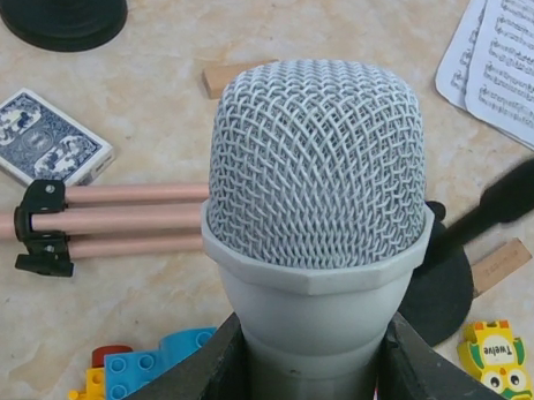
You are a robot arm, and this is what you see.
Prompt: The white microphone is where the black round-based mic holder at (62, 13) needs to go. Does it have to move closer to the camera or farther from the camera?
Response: closer

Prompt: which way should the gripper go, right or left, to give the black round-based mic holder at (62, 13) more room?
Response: right

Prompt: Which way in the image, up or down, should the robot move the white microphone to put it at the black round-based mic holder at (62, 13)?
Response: up

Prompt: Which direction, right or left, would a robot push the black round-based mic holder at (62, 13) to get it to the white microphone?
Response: right

